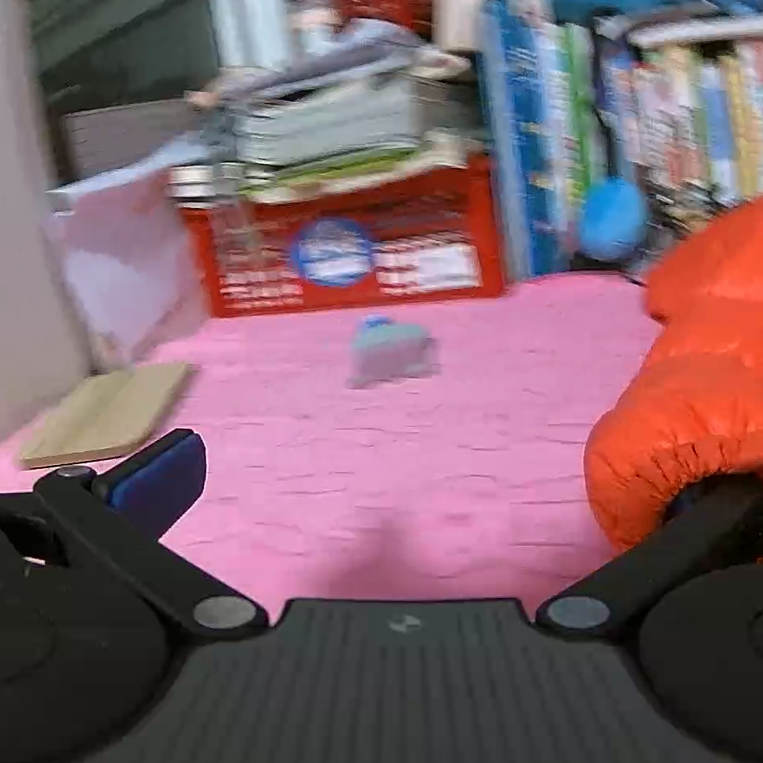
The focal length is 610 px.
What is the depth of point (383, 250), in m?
0.607
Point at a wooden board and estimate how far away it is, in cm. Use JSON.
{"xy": [115, 415], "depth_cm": 43.6}
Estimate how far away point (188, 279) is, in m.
0.679
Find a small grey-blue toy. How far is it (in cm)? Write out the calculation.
Pixel: (389, 350)
Endpoints: (351, 351), (435, 358)
Apparent size = sqrt((435 - 351)^2 + (358 - 351)^2) = 84 px
True size: about 6.5 cm
Depth = focal length * true size / apparent size = 610 * 6.5 / 84 = 47.2 cm
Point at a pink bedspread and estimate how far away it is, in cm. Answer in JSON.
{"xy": [373, 463], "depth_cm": 32.7}
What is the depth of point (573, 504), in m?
0.254
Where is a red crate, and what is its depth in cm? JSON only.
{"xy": [357, 246], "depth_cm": 61.6}
